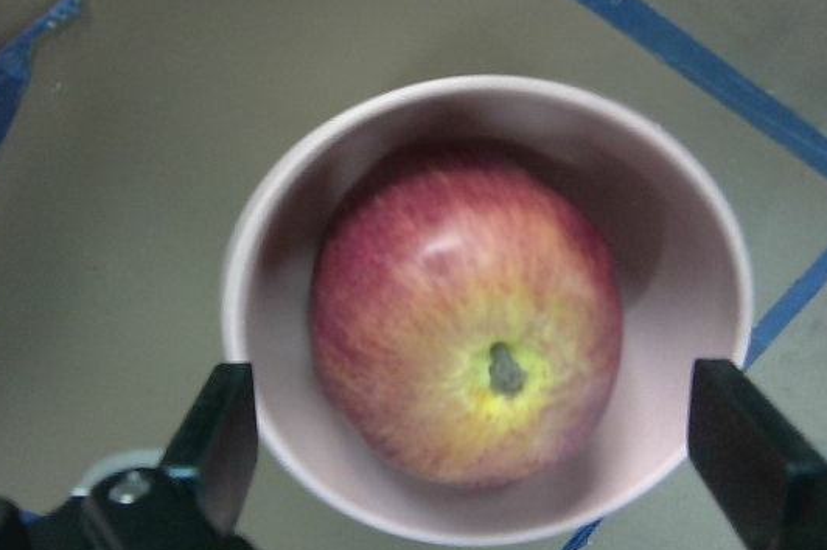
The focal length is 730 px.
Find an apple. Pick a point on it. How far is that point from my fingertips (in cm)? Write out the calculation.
Where the fingertips would meet: at (469, 385), depth ≈ 15.9 cm
Apple: at (468, 308), depth ≈ 16.5 cm
Forward = object depth − fingertip depth = 16.5 − 15.9 = 0.6 cm
Right of the fingertips ≈ 0.0 cm
Down from the fingertips ≈ -1.6 cm
Total distance = √(forward² + right² + down²) = √(0.6² + 0.0² + (-1.6)²) = 1.7 cm
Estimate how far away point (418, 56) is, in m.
0.196
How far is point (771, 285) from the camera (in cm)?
24.0
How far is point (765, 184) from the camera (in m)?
0.225
